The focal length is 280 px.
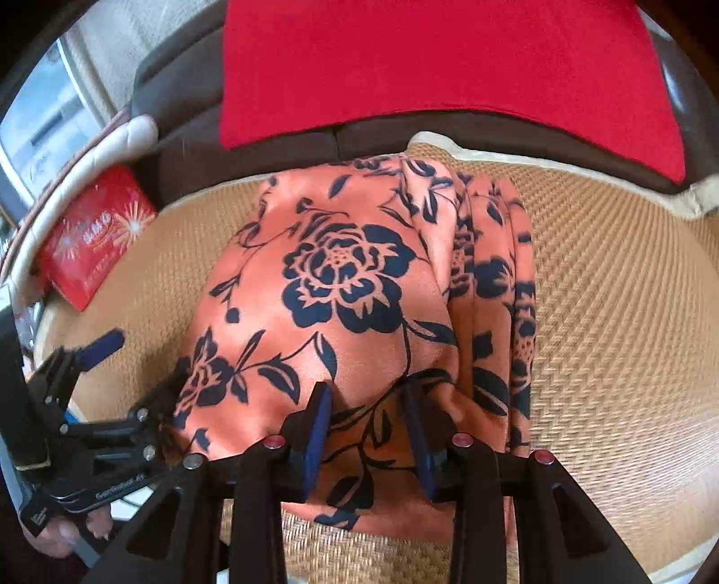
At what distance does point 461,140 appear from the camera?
1.087ft

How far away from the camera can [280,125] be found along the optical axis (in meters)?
0.380

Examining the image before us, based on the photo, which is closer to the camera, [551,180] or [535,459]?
[535,459]

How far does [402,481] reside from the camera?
0.102m

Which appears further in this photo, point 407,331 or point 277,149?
point 277,149

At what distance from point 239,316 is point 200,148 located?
0.532m

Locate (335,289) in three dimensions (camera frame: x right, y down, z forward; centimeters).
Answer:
(-1.3, -1.2, 13.7)

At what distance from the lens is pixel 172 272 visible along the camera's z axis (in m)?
0.315

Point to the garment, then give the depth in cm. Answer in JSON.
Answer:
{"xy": [342, 288], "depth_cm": 13.6}

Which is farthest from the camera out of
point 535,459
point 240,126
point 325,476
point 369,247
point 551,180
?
point 240,126

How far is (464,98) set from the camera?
0.930ft

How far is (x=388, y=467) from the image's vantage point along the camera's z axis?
4.17 inches

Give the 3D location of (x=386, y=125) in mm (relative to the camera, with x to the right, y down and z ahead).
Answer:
(37, -287, 347)

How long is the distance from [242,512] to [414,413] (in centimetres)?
6.7

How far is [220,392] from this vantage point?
132mm

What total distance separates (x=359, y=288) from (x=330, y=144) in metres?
0.370

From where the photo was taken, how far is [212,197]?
0.411 meters

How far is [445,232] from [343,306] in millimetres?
79
